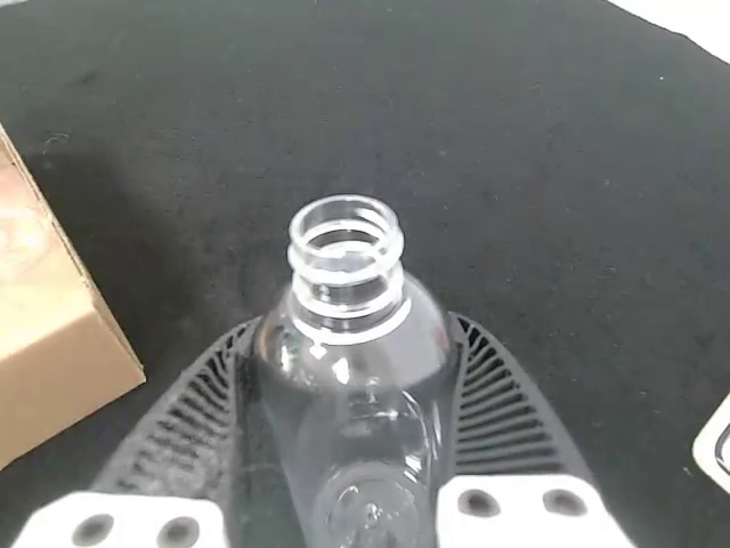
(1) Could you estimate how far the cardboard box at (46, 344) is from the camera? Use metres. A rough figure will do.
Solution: 0.15 meters
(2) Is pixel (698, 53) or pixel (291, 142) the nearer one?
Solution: pixel (291, 142)
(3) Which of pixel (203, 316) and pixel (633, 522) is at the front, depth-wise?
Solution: pixel (633, 522)
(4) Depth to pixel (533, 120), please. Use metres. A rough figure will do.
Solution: 0.29 meters
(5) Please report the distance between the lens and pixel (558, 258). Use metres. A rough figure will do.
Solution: 0.23 meters
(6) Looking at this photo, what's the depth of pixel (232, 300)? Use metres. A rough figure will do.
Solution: 0.22 meters
